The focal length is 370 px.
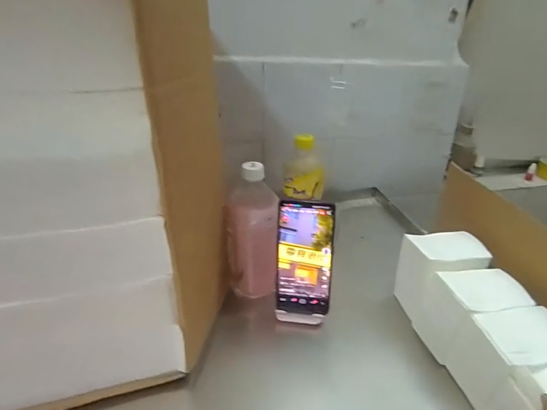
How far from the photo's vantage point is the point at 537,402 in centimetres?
31.3

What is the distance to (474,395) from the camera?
391 millimetres

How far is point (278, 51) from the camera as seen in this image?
66.3cm

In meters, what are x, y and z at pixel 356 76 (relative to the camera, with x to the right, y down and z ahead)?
(0.162, -0.251, 0.701)

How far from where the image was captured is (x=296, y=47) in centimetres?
66.6

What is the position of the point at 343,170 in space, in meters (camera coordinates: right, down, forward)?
(0.156, -0.077, 0.802)

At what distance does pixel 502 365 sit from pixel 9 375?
0.513 metres

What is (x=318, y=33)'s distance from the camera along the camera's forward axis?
66.2cm

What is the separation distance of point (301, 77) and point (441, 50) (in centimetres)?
30.5

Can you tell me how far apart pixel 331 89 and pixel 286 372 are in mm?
511

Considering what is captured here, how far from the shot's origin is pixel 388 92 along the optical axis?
72.1 cm

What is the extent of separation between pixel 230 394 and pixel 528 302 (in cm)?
42.3

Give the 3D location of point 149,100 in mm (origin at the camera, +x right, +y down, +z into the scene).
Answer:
(-99, -84, 304)

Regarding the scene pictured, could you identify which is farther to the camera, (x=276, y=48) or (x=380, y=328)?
(x=276, y=48)

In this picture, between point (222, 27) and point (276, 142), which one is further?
point (276, 142)

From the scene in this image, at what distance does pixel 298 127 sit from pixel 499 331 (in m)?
0.512

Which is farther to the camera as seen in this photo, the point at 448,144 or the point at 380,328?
the point at 448,144

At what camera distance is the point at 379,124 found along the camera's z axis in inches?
29.63

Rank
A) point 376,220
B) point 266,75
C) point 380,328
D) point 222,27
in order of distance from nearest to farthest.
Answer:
1. point 380,328
2. point 222,27
3. point 266,75
4. point 376,220

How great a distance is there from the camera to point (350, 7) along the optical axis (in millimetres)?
651

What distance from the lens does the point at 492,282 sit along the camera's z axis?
0.432 metres

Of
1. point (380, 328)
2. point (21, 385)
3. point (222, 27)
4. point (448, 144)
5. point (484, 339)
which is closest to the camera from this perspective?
point (484, 339)

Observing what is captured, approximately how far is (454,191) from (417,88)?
275mm
